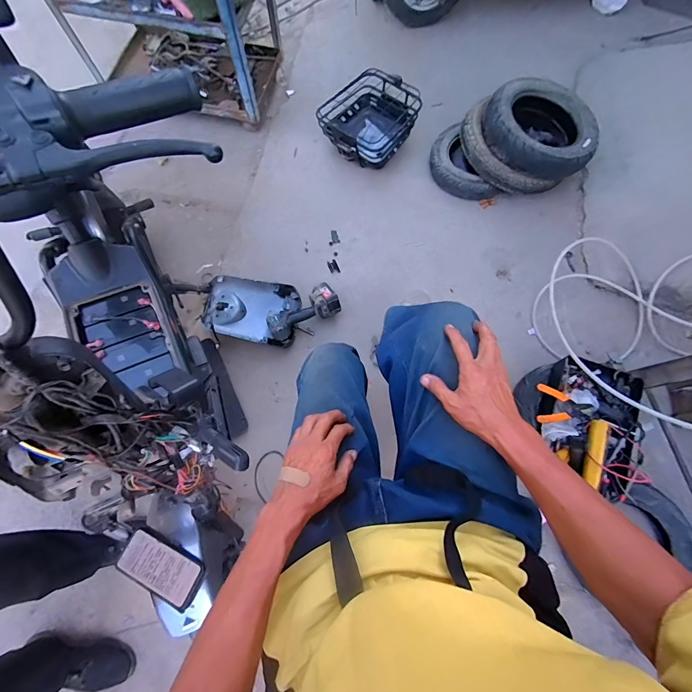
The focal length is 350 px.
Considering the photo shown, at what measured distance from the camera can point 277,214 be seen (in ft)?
4.314

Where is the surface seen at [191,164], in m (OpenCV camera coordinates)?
(-0.604, -0.707, 1.378)

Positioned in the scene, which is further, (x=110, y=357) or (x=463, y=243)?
(x=463, y=243)

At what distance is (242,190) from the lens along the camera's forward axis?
1.349 meters

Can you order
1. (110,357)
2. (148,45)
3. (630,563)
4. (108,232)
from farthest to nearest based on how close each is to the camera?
1. (148,45)
2. (108,232)
3. (110,357)
4. (630,563)

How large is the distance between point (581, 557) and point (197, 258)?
1327mm

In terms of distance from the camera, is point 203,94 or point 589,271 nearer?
point 589,271

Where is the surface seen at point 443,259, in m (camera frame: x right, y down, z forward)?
(0.348, -0.308, 1.253)

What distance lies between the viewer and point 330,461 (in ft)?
1.602

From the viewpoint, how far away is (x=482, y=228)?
49.42 inches

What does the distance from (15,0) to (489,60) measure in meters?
1.864

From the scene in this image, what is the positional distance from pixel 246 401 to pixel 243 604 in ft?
2.584

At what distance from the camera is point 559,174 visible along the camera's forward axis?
117.6 cm

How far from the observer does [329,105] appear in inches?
48.66

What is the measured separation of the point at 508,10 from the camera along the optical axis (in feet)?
4.487

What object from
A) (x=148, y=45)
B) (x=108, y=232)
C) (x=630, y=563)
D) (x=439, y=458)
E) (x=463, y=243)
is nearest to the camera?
(x=630, y=563)

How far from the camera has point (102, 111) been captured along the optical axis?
0.302m

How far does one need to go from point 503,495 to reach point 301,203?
3.864ft

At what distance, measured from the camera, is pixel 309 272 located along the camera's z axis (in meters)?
1.260

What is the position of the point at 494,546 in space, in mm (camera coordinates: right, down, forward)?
(189, 256, 450)

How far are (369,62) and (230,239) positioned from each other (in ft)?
3.365

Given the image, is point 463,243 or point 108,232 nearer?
point 108,232

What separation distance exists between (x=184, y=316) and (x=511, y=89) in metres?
1.320
